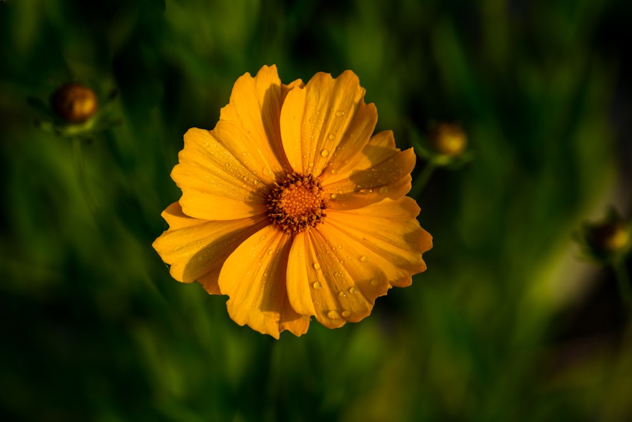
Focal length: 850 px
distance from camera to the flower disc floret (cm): 16
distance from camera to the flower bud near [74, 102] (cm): 16
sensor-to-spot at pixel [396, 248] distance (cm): 16
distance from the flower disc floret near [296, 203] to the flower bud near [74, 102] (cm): 5
